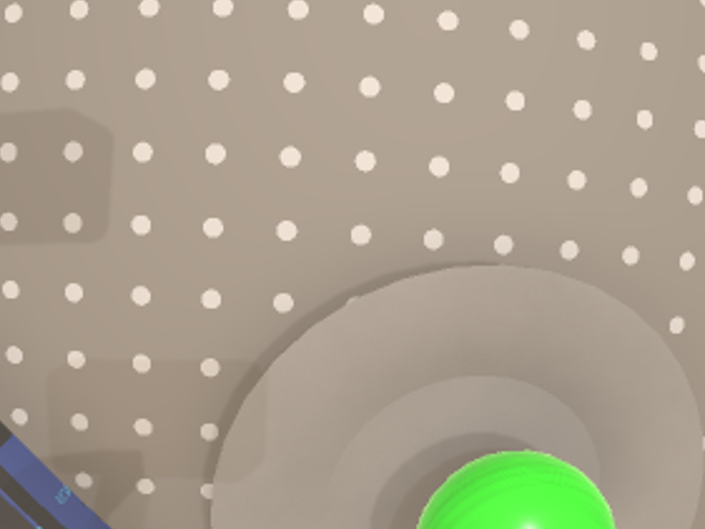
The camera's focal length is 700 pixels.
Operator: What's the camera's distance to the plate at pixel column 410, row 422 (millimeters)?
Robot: Its depth is about 232mm.
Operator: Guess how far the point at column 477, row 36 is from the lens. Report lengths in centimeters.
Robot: I'd say 21.5cm.
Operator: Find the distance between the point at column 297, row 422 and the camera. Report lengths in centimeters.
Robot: Around 22.2cm.
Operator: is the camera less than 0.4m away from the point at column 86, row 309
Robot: yep
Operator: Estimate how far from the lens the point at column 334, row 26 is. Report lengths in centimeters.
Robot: Looks like 21.2cm.
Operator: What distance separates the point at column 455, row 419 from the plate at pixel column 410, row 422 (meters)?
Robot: The distance is about 0.016m.
